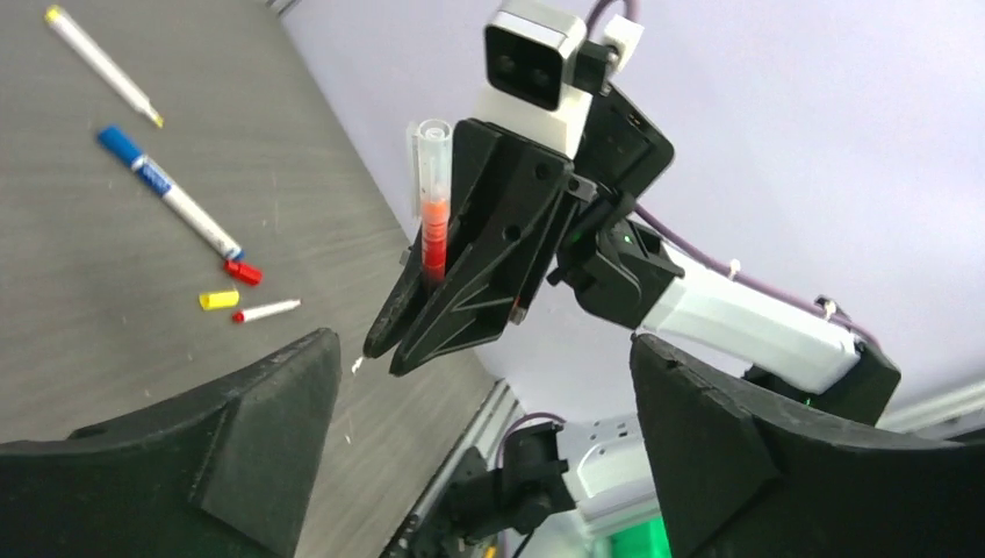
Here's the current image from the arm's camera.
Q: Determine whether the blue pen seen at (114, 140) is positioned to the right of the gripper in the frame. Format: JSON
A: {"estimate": false}
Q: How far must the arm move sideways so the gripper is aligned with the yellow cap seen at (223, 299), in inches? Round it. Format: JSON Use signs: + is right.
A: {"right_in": -9}
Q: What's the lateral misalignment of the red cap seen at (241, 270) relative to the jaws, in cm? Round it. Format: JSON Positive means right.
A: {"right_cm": -22}
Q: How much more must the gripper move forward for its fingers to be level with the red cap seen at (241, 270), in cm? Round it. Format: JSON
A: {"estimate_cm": 22}
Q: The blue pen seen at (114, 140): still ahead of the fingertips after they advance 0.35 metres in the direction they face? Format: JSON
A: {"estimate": false}
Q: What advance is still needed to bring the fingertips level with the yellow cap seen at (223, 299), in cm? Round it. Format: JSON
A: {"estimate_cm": 18}
